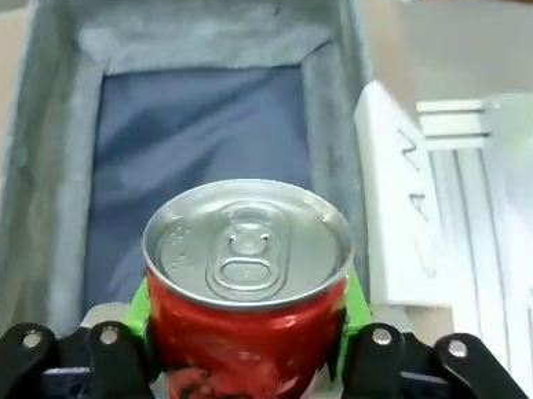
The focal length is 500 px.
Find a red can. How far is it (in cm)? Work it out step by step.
Pixel: (248, 256)
Edge pixels: (152, 311), (343, 311)
Size in pixels = 343 - 152 = 191 px
Physical size ~ 4.7 cm
Depth = focal length * physical size / size in pixels = 500 * 4.7 / 191 = 12.3 cm
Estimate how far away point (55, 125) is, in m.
0.351
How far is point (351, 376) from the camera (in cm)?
9.2
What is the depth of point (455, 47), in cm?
141.7
